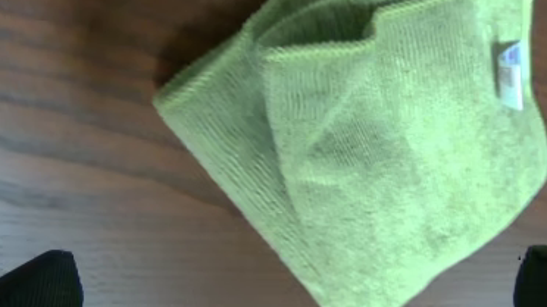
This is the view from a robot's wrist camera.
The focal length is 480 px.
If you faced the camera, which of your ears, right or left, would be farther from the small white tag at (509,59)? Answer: right
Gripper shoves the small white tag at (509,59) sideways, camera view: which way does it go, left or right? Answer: right
